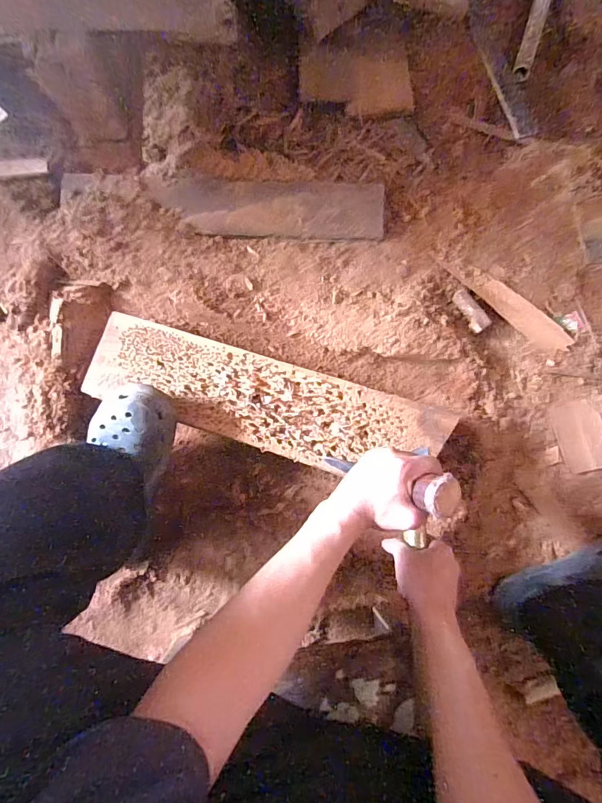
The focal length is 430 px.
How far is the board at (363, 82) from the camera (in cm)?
69.7
